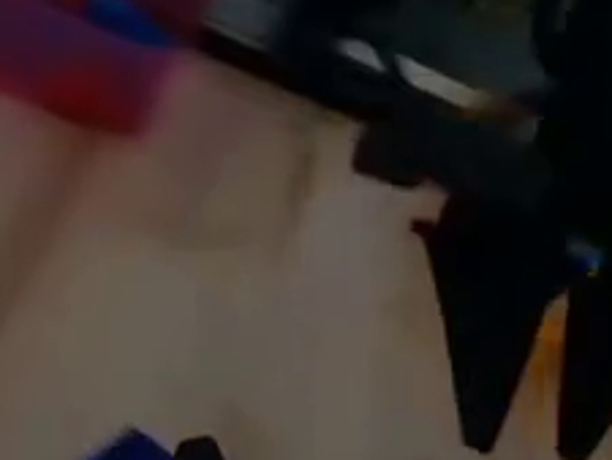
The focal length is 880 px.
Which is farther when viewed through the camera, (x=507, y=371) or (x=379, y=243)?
(x=379, y=243)

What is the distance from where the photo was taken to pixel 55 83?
564mm

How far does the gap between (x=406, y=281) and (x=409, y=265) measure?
0.81 inches

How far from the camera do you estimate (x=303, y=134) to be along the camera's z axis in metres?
0.682

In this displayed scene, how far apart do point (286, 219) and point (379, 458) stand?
19.5 centimetres

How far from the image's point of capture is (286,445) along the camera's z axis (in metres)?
0.413

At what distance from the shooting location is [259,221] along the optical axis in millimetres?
561

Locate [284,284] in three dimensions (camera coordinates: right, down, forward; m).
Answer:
(-0.012, 0.033, 0.515)

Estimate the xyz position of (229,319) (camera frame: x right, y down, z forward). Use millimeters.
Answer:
(-40, 49, 472)

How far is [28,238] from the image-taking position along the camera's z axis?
0.465m

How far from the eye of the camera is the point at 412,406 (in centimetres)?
47.1

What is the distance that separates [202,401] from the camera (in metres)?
0.417

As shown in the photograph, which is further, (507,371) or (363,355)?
(363,355)

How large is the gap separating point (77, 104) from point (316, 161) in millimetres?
175

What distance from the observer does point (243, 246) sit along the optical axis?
531 millimetres

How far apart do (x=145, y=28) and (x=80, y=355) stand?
28.8cm

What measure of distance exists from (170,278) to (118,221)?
5.1 cm

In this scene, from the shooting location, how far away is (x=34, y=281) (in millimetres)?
440

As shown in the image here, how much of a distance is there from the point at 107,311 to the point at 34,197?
93 millimetres

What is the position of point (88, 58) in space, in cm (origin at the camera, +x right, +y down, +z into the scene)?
(-13.0, -10.2, 55.5)

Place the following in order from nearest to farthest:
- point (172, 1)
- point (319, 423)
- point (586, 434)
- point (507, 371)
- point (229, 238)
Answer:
1. point (507, 371)
2. point (586, 434)
3. point (319, 423)
4. point (229, 238)
5. point (172, 1)

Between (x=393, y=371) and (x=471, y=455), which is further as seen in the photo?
(x=393, y=371)

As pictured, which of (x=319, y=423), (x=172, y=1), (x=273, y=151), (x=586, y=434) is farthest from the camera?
(x=172, y=1)
